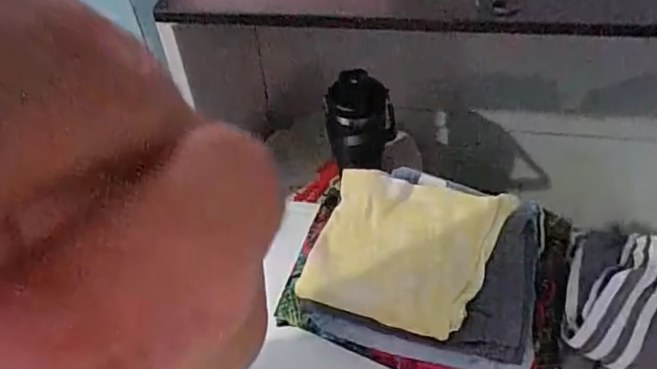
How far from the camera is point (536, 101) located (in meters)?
1.05

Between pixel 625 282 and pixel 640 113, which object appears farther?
pixel 640 113

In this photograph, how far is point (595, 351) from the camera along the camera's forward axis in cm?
48.8

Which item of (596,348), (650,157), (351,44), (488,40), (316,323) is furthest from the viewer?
(650,157)

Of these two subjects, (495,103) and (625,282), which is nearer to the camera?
(625,282)

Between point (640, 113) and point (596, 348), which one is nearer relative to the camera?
point (596, 348)

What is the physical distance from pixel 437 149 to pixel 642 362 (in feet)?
2.55

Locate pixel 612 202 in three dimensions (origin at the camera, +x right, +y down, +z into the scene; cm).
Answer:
(59.8, 3.8, 120.6)

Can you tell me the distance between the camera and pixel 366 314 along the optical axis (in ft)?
1.80

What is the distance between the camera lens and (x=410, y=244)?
583 mm

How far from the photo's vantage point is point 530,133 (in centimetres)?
113.0

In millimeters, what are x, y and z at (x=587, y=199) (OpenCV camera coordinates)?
(554, 32, 1223)

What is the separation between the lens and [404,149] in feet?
3.43

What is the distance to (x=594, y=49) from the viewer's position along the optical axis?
0.92 metres

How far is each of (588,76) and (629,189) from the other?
326 millimetres

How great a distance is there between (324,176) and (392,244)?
0.40 metres

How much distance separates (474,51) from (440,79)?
10.7 centimetres

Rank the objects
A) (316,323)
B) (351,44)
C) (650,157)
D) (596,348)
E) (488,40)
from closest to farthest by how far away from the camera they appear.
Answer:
(596,348)
(316,323)
(488,40)
(351,44)
(650,157)

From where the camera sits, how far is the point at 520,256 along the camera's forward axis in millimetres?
583

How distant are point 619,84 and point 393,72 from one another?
396 millimetres

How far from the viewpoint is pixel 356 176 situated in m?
0.63

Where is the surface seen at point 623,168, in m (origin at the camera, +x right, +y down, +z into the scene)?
(0.596, -0.032, 1.153)

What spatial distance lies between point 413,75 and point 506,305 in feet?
1.91
